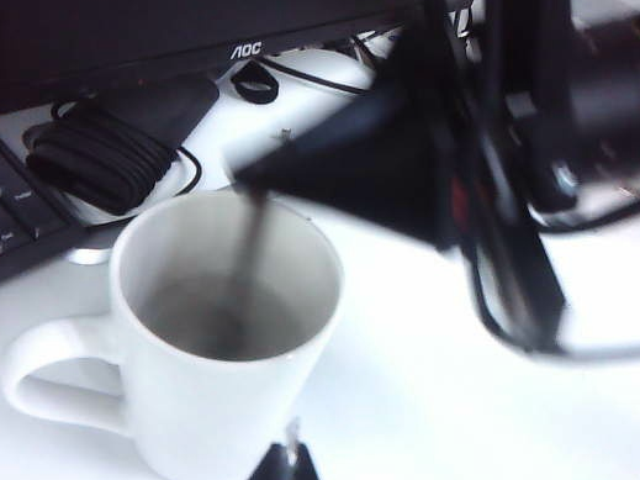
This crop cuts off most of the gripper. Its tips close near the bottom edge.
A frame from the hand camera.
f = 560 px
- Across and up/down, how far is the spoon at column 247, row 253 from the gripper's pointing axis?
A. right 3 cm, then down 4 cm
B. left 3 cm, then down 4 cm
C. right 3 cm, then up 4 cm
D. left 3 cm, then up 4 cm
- B. left 3 cm, then down 4 cm
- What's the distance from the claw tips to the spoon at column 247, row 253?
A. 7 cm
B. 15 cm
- B. 15 cm
